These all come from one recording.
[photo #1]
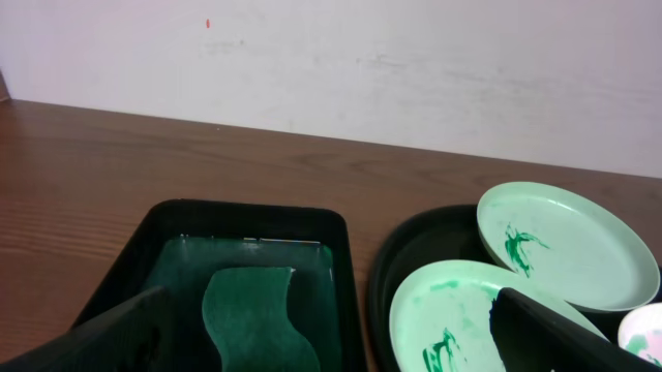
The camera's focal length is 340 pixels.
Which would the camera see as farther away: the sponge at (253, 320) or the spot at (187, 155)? Looks like the spot at (187, 155).
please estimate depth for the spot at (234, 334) Close to 24.7 cm.
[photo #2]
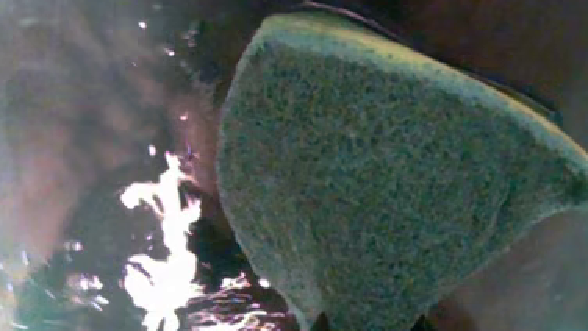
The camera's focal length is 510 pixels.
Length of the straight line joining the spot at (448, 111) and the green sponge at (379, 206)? They're about 1.9 cm apart.
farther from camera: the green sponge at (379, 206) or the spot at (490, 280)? It's the spot at (490, 280).
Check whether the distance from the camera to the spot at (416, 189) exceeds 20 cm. no
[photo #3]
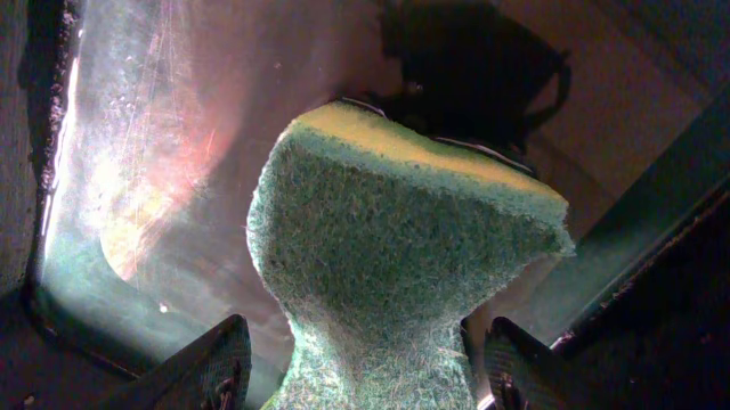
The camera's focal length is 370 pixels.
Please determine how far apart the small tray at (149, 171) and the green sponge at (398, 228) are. Around 8.8 cm, point to point.
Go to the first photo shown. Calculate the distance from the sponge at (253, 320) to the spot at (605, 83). Estimated: 65.1 cm.
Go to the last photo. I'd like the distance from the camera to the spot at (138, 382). Looks like 6.1 cm.
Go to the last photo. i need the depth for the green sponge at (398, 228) It's about 7.3 cm away.
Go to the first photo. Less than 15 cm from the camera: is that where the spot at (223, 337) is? no
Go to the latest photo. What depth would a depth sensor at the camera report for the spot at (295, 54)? Its depth is about 9.6 cm.
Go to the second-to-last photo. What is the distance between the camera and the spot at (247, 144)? Somewhere near 9.1 cm.
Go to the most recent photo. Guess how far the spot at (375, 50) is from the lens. 9.3 cm.
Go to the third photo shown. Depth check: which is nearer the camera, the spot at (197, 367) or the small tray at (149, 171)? It looks like the spot at (197, 367) is nearer.
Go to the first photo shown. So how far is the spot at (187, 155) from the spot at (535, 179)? roughly 57.6 cm
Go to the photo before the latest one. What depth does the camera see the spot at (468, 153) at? About 7.9 cm.
